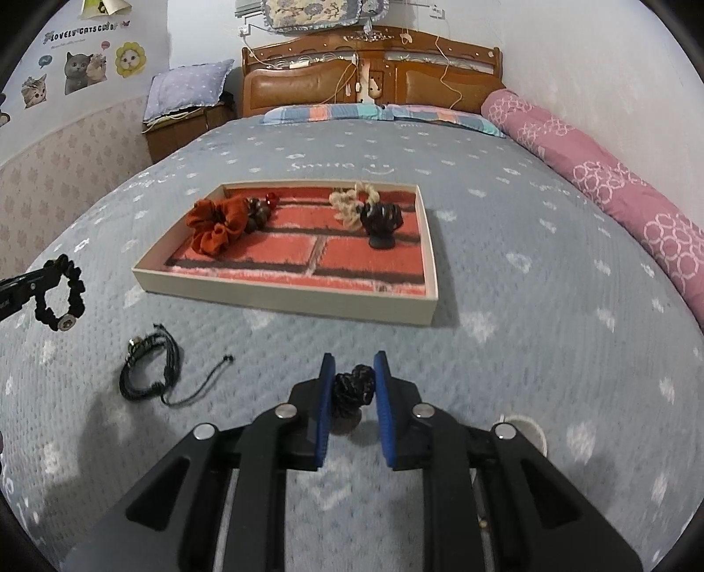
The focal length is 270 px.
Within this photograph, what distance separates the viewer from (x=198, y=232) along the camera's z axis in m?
0.305

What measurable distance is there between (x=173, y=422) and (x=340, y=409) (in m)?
0.149

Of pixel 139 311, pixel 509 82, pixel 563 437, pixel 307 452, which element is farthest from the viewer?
pixel 509 82

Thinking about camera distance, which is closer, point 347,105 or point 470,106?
point 347,105

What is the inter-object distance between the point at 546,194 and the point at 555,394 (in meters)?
0.548

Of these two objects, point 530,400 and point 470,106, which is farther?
point 470,106

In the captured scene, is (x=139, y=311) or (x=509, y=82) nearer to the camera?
(x=139, y=311)

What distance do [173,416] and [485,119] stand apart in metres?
1.708

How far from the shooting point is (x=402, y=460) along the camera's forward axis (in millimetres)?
62

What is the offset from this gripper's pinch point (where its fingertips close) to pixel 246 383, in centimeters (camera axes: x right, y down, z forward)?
(-8.3, 3.6, 5.9)

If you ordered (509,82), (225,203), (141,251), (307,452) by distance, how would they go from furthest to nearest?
(509,82) → (141,251) → (225,203) → (307,452)

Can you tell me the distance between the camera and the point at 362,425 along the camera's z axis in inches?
6.65

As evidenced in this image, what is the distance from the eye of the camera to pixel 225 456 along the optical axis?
59mm

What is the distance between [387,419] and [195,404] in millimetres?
171

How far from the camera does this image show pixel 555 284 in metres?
0.267

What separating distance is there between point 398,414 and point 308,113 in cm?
145.9

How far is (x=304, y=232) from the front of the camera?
33.9 cm

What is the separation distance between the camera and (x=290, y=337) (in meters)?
0.222

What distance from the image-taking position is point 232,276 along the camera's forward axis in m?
0.279

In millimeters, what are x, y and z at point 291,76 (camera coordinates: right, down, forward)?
(-406, -1393, 1341)

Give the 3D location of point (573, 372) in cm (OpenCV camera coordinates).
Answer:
(20.4, 7.7, 18.0)

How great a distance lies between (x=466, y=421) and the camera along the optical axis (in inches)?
6.53

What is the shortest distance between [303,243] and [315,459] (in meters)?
0.285

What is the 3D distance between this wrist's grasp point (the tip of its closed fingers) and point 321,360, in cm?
8.4

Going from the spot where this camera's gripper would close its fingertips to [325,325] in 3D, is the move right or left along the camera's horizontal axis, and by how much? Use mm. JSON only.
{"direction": "left", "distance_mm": 25}

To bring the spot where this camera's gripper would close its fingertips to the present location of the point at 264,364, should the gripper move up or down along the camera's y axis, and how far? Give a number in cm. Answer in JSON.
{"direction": "down", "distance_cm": 2.3}

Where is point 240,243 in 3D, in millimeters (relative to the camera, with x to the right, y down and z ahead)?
(-146, -59, 326)
